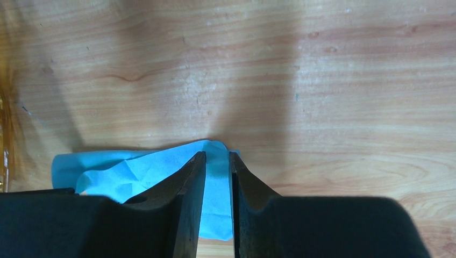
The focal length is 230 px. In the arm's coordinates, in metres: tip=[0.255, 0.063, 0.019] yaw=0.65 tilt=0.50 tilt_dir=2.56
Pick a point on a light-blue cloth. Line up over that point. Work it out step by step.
Light-blue cloth: pixel (114, 174)
Going straight down, the gripper lands at: (217, 155)
Error right in the picture ≈ -0.076 m
Error up in the picture ≈ -0.020 m
Picture right, in the arm's axes = (cos(yaw), sin(yaw)) = (cos(0.65), sin(0.65)) = (0.796, 0.605)
Picture up, in the arm's axes = (-sin(yaw), cos(yaw)) = (-0.605, 0.796)
Move = error right * picture right + error up * picture up = -0.076 * (0.796, 0.605) + (-0.020) * (-0.605, 0.796) = (-0.048, -0.062) m
New position = tip + move = (0.255, 0.063) + (-0.048, -0.062) = (0.207, 0.001) m
Distance to move = sqrt((-0.048)^2 + (-0.062)^2) = 0.078 m
Already lined up (within 0.02 m)? 0.078 >= 0.02, so no
